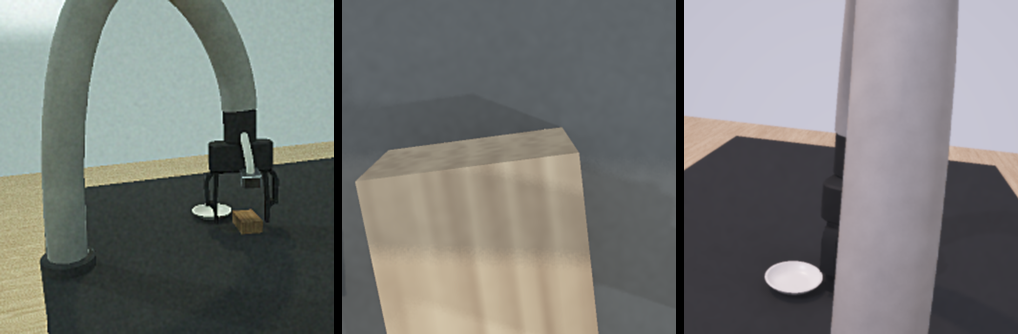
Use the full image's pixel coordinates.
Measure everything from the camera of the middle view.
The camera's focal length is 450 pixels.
Query: Is the block @ x=485, y=269 located more distant from the camera compared to pixel x=620, y=243? (Y/N)
Result: N
Query: What is the distance between the camera and pixel x=672, y=325?
Result: 0.117 metres
Query: Estimate the distance between the camera and pixel x=416, y=243.
Result: 0.084 metres
Query: Could you work out the distance between pixel x=370, y=99 and the block @ x=485, y=269?
Result: 0.046 metres
Query: How far from the camera would you say pixel x=613, y=135 is?
Result: 0.104 metres
Query: Does the gap between the lens and pixel x=657, y=27 exceed 0.068 metres? (Y/N)
Result: Y
